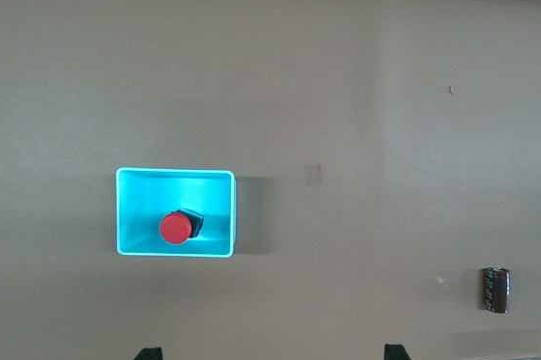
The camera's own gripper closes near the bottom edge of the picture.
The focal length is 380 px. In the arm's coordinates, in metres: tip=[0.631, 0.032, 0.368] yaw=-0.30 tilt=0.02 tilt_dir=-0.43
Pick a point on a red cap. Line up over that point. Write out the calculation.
Red cap: pixel (175, 226)
Going straight down, the gripper lands at: (287, 233)
Offset right in the image ≈ -0.134 m
Offset up in the image ≈ 0.023 m
Image right, in the arm's axes = (cos(yaw), sin(yaw)) = (cos(-0.30), sin(-0.30)) = (0.955, -0.296)
Image up, in the arm's axes = (-sin(yaw), cos(yaw)) = (0.296, 0.955)
Move = offset right * image right + offset up * image up = -0.134 * (0.955, -0.296) + 0.023 * (0.296, 0.955) = (-0.121, 0.062) m
Goal = tip + move = (0.631, 0.032) + (-0.121, 0.062) = (0.510, 0.094) m
Length of the move = sqrt((-0.121)^2 + 0.062^2) = 0.136 m
Lined up already (within 0.02 m)? 0.136 >= 0.02, so no
